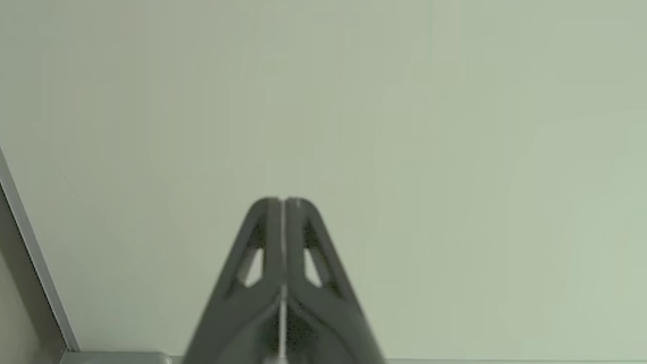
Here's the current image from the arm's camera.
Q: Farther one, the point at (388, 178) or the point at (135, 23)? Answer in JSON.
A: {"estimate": "point at (388, 178)"}
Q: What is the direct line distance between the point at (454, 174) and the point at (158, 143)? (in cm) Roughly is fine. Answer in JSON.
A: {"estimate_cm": 37}
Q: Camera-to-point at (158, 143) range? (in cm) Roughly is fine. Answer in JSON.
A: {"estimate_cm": 68}
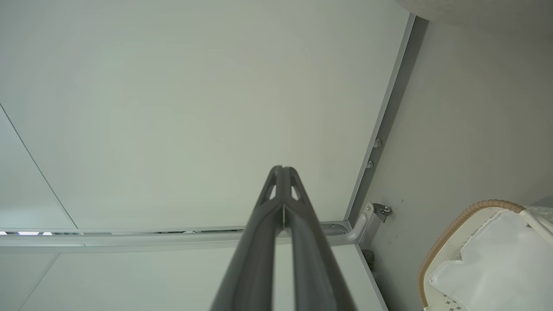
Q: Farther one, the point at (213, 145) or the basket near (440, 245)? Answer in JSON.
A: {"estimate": "point at (213, 145)"}
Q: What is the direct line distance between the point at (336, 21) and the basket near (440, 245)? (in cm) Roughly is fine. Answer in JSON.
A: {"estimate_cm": 57}
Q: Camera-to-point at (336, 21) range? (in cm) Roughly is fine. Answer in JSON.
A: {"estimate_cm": 55}
